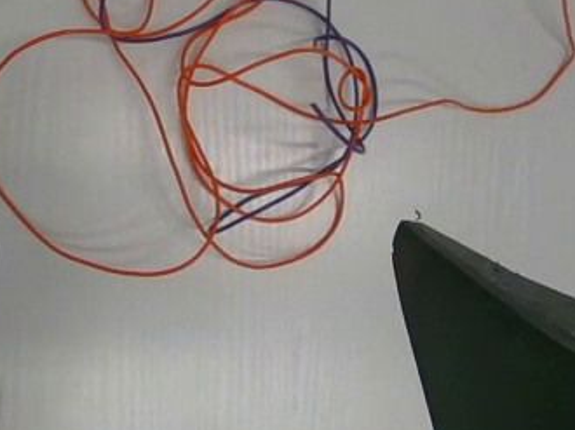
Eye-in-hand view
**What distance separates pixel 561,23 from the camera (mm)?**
340 mm

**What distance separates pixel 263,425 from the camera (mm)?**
310 mm

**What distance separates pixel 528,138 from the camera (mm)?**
339 mm

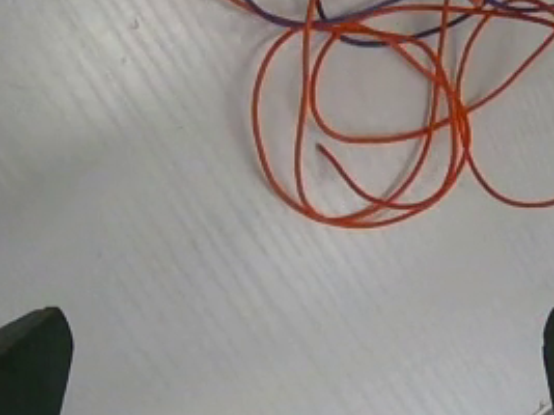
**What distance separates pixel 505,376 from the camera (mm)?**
318 mm

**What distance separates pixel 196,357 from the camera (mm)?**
273 mm

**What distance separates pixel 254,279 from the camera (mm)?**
276 mm

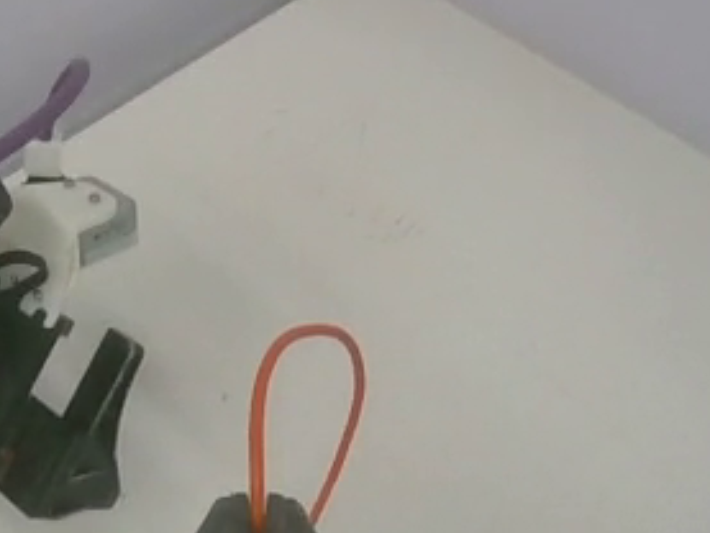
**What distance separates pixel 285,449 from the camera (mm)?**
664 mm

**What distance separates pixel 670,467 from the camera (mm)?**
662 mm

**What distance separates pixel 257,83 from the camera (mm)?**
909 mm

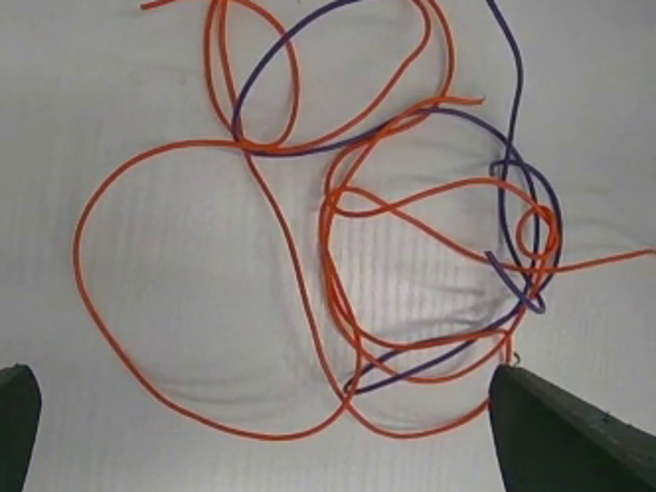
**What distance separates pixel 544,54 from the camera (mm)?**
290 mm

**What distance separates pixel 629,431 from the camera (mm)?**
110 mm

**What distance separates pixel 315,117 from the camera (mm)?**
273 mm

